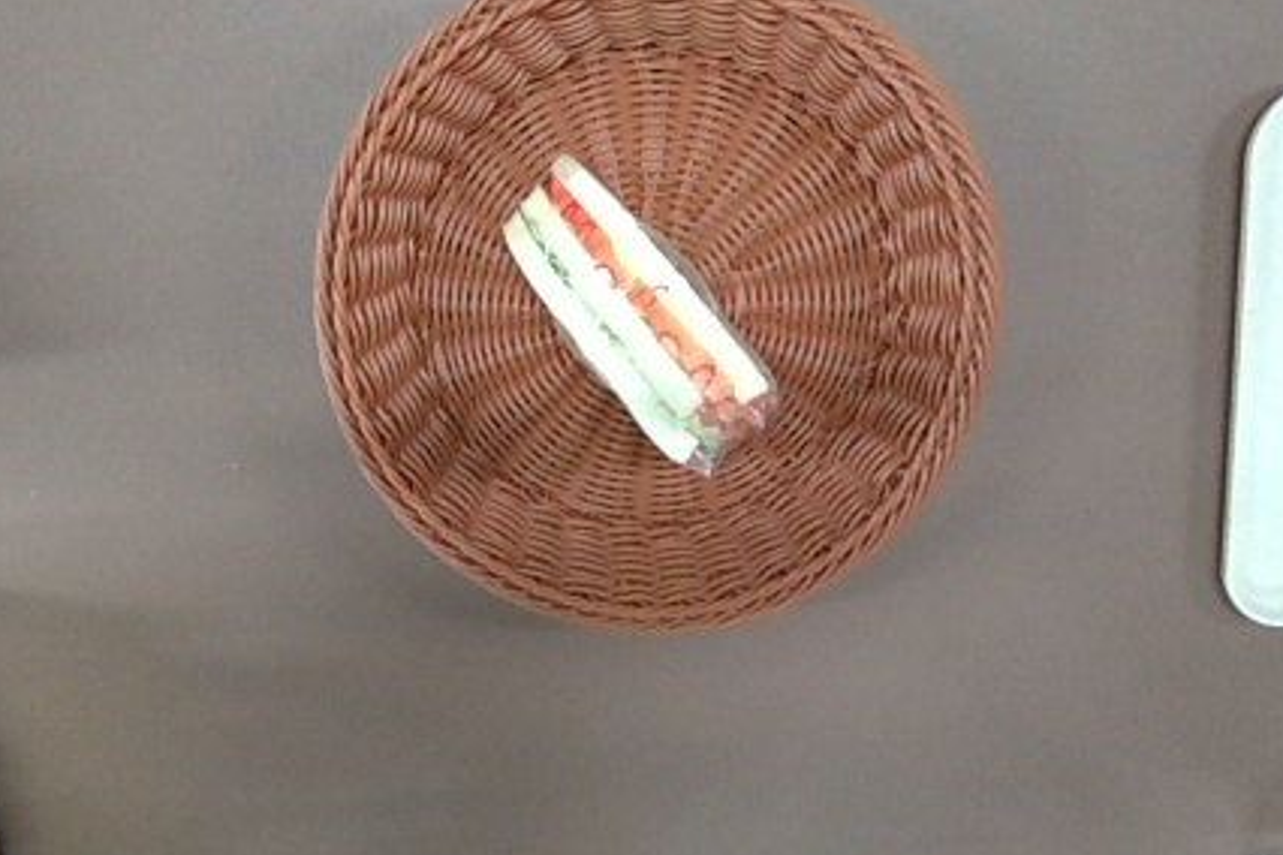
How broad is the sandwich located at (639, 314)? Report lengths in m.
~0.054 meters
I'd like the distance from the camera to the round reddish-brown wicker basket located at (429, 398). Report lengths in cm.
~55.2 centimeters
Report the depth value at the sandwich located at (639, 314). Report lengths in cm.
~46.4 centimeters
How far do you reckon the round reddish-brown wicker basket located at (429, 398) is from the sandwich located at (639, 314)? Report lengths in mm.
~133 millimeters
